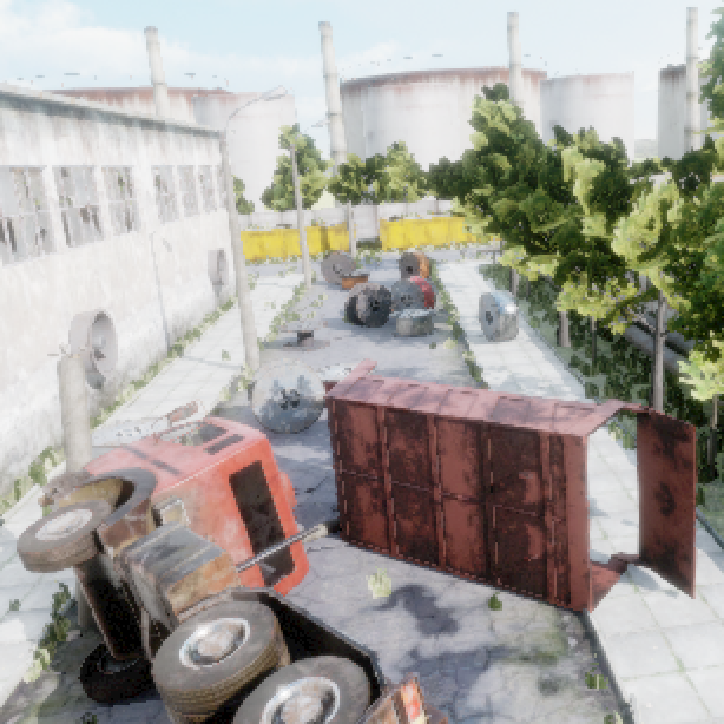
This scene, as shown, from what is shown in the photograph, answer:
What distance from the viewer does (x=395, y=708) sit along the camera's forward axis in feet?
22.9

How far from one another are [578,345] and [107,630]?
2065cm

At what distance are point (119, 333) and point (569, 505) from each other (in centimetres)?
2117

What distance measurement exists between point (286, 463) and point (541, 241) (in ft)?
37.9

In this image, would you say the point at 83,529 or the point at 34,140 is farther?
the point at 34,140

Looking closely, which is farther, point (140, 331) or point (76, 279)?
point (140, 331)

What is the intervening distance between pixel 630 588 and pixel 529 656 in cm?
250

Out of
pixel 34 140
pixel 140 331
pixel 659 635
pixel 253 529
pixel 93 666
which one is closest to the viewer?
pixel 659 635

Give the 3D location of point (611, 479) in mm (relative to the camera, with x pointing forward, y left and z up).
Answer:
(16784, -5824, -2710)

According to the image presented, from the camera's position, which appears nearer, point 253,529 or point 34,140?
point 253,529

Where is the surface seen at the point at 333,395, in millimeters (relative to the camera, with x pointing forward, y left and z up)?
(14912, 425, -610)

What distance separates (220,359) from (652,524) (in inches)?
902

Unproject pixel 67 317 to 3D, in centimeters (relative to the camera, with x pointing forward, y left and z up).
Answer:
(2493, 870, 144)

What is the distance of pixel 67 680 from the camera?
12.8 m

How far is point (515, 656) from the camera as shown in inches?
451

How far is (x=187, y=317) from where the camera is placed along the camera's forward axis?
124 feet

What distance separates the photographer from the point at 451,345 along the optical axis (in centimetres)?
3025

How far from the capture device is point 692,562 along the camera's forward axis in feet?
38.5

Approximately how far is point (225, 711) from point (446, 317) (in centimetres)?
2962

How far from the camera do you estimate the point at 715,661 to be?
34.6 ft

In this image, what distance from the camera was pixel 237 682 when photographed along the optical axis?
7.84 meters

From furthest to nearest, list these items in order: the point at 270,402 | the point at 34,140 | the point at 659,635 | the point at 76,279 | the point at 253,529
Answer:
the point at 76,279 > the point at 34,140 > the point at 270,402 > the point at 253,529 > the point at 659,635

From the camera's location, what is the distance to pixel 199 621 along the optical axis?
345 inches
